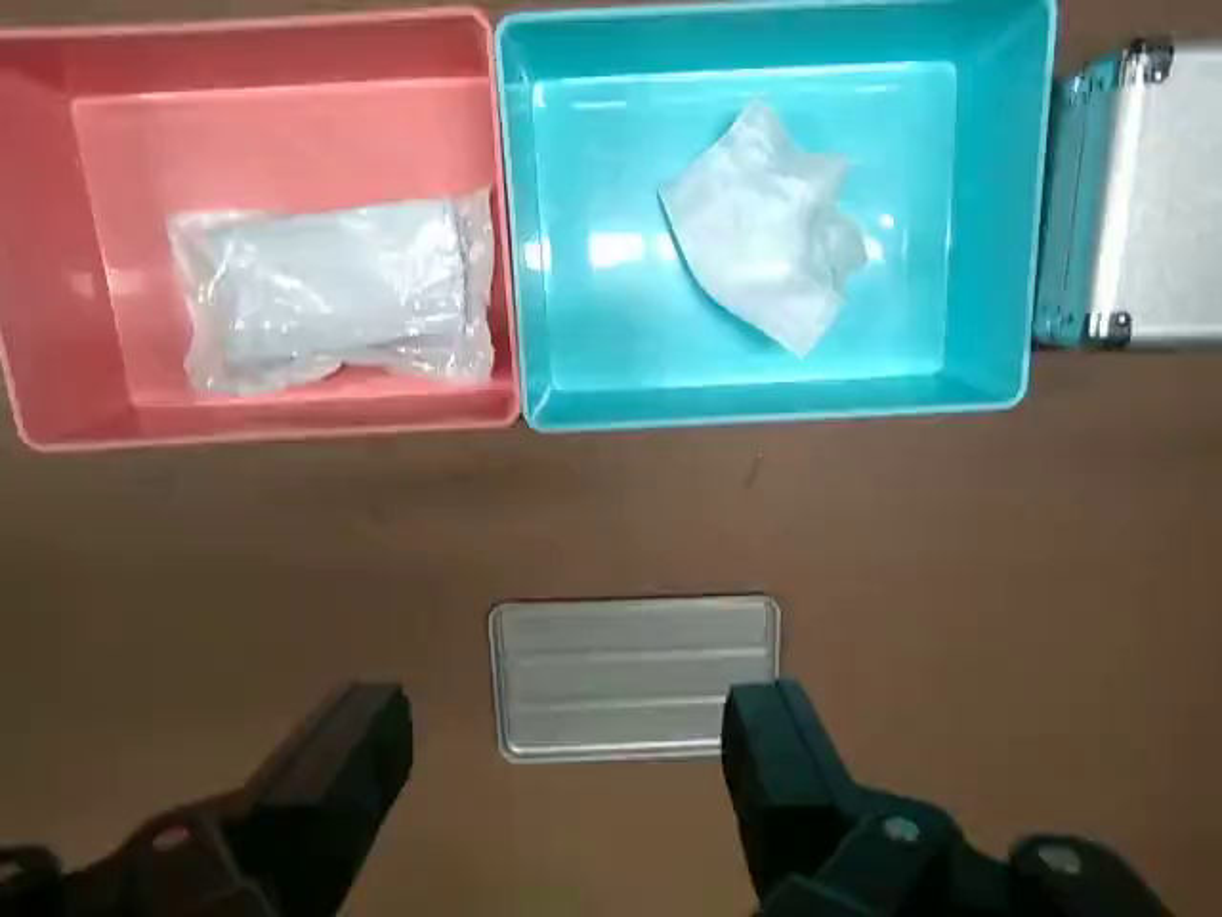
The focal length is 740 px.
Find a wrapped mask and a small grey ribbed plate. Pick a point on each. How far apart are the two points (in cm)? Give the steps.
Wrapped mask: pixel (329, 293), depth ≈ 53.1 cm
Small grey ribbed plate: pixel (631, 671), depth ≈ 61.6 cm
Gap in the image plane ≈ 36.8 cm
Depth gap = 61.6 − 53.1 = 8.5 cm
Straight-line distance = √(gap in the image plane² + depth gap²) = √(36.8² + 8.5²) = 37.8 cm
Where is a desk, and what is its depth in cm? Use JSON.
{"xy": [955, 572], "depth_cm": 60.1}
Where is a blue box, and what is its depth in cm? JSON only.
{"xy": [764, 405], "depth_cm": 51.0}
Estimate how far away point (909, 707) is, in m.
0.628
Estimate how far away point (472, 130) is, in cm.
52.2
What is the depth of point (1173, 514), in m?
0.592
